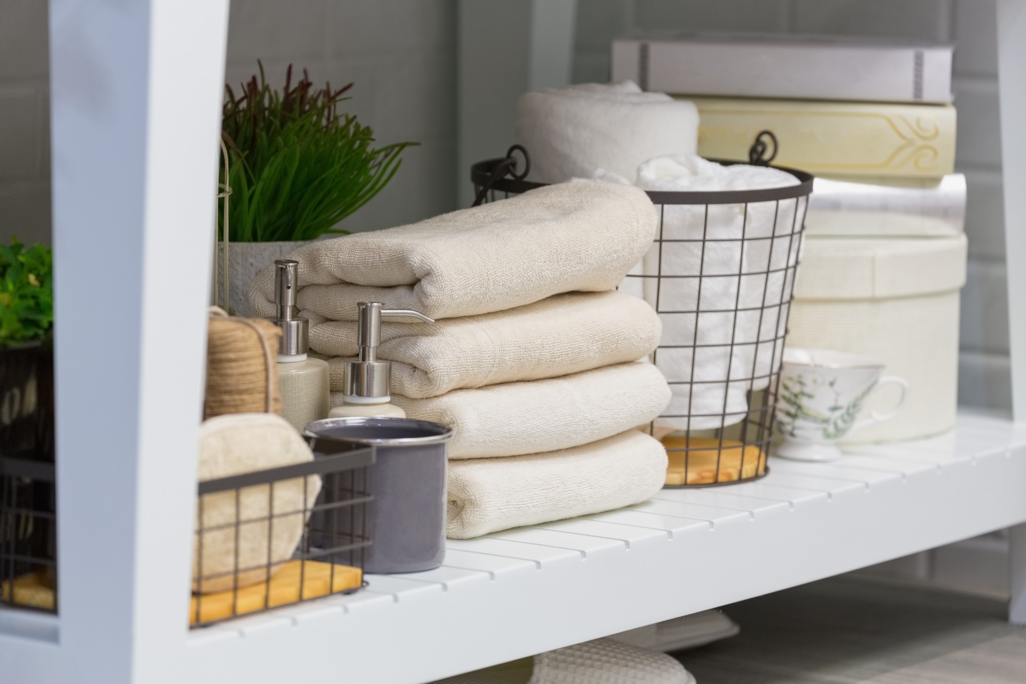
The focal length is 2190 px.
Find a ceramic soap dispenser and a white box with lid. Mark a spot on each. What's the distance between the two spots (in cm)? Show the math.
Ceramic soap dispenser: pixel (294, 355), depth ≈ 155.3 cm
White box with lid: pixel (887, 321), depth ≈ 199.4 cm
Gap across the image ≈ 49.8 cm
Depth gap = 199.4 − 155.3 = 44.1 cm
Total distance = √(gap across the image² + depth gap²) = √(49.8² + 44.1²) = 66.5 cm
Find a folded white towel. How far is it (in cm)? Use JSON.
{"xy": [477, 256], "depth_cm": 155.4}
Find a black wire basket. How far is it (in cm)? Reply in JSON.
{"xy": [710, 310], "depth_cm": 179.0}
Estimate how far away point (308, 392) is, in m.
1.554
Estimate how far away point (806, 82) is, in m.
2.024
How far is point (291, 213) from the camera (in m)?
1.767
